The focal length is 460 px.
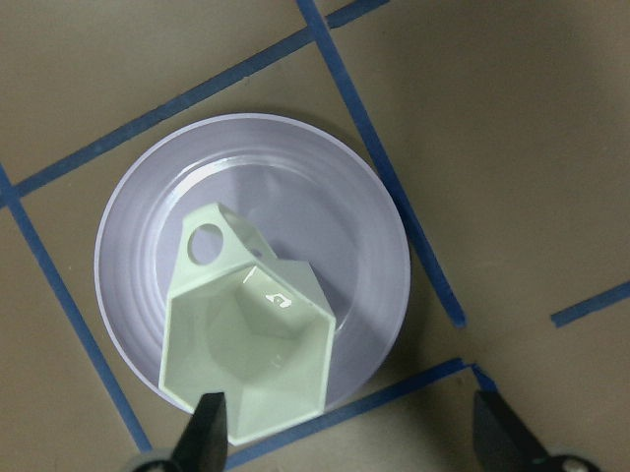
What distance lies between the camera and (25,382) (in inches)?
13.24

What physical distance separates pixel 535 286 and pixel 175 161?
259 mm

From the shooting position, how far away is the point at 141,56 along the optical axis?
0.306 m

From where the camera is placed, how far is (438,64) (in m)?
0.298

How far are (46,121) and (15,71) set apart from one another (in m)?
0.040

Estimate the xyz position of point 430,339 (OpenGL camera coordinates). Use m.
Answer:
(0.078, -0.073, -0.319)

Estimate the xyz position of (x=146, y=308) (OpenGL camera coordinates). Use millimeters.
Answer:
(-121, -51, -318)

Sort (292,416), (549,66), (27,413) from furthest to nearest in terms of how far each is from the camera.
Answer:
(27,413), (549,66), (292,416)

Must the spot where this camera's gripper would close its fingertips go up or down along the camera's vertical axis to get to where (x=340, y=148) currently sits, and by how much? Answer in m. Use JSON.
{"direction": "up", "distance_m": 0.113}

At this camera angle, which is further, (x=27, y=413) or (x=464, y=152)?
(x=27, y=413)

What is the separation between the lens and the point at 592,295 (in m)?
0.311

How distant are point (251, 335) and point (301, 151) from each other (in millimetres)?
127

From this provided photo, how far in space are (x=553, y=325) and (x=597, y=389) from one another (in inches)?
2.23

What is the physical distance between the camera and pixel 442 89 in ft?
0.984

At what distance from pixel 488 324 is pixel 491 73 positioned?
0.557ft

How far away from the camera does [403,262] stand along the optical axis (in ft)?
0.972

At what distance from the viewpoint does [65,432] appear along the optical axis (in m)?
0.339

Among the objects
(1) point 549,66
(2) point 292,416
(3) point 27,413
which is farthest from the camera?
(3) point 27,413

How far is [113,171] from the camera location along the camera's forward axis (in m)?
0.315

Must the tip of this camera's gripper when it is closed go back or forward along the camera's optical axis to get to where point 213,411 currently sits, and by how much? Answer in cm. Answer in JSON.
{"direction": "back", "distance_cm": 2.8}

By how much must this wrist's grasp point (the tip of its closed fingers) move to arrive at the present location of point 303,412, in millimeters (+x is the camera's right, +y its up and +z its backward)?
(-19, -28, -62)

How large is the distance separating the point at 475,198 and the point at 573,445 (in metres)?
0.192

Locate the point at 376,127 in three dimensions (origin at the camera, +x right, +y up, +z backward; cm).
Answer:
(3.8, 7.2, -30.4)

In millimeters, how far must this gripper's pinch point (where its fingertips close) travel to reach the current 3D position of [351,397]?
176

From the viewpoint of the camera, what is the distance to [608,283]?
1.015ft

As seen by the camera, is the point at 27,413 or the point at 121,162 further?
the point at 27,413

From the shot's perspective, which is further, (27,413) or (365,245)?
(27,413)
